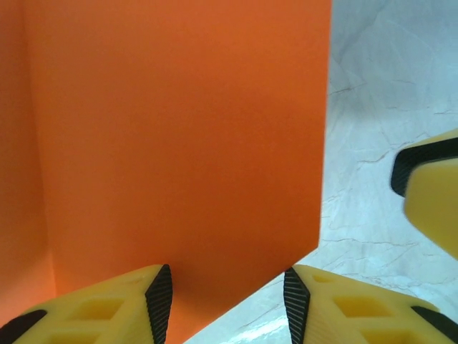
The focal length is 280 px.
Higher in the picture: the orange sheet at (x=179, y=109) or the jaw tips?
the orange sheet at (x=179, y=109)
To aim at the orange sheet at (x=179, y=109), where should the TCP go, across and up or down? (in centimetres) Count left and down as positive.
(1.7, -4.9)
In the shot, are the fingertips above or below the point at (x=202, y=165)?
below
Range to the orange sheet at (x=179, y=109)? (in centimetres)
9.9
